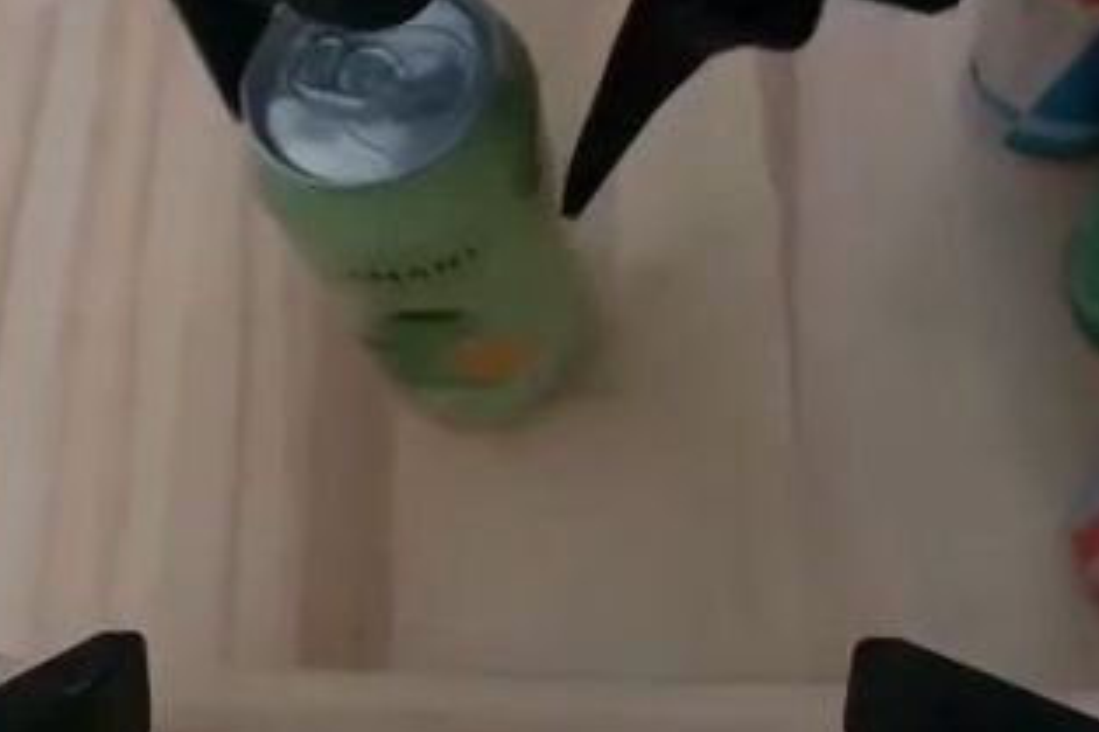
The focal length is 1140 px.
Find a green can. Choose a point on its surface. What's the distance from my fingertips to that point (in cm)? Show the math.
Where the fingertips would meet: pixel (511, 695), depth: about 11.0 cm
Green can: pixel (386, 113), depth: about 23.1 cm
Forward = object depth - fingertip depth = 23.1 - 11.0 = 12.1 cm
Right of the fingertips: about -1.4 cm
Down from the fingertips: about -9.7 cm
Straight-line distance = sqrt(forward^2 + right^2 + down^2) = sqrt(12.1^2 + (-1.4)^2 + (-9.7)^2) = 15.6 cm
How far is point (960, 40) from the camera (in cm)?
32.7
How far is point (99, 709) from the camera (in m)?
0.092
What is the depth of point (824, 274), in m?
0.317
